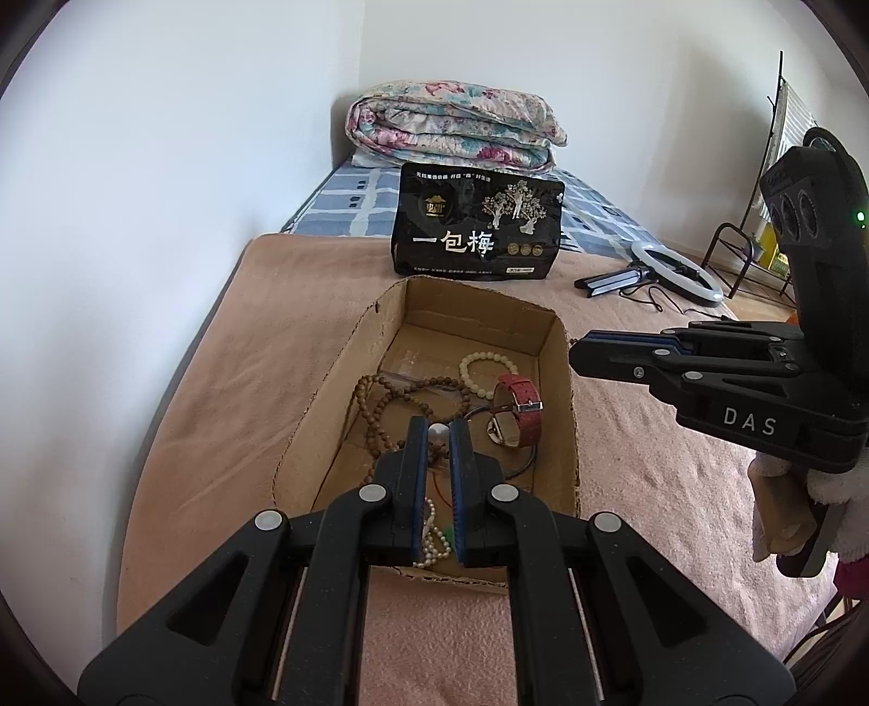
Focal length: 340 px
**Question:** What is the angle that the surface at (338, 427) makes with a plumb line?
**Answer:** 12 deg.

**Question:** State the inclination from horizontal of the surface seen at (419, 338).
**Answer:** 3 deg.

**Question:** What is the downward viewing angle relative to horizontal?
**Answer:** 44 deg.

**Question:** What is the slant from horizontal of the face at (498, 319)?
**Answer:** 82 deg.

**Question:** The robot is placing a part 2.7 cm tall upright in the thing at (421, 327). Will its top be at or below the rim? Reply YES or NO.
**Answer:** YES.

